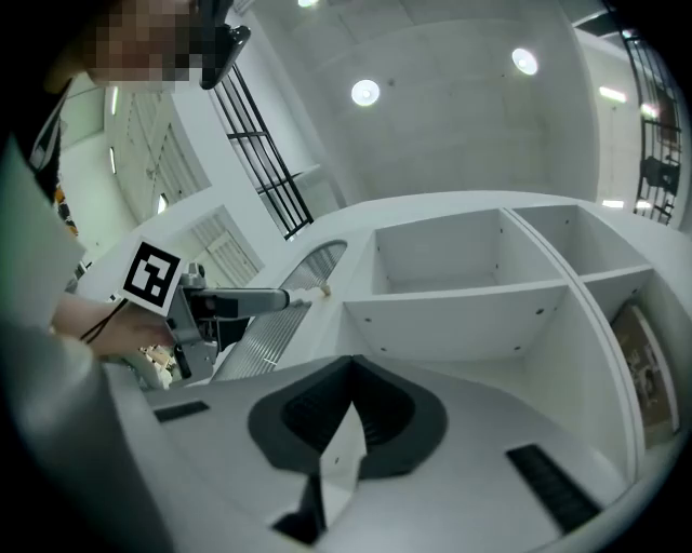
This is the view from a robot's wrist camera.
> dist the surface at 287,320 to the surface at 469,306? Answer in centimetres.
33.8 cm
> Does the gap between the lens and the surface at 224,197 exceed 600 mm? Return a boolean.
True
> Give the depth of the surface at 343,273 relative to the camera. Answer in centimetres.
36.7 cm
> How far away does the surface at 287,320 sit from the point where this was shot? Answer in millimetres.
316 mm
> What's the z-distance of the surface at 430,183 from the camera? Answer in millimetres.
3849 mm
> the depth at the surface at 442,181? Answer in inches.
145.9 in
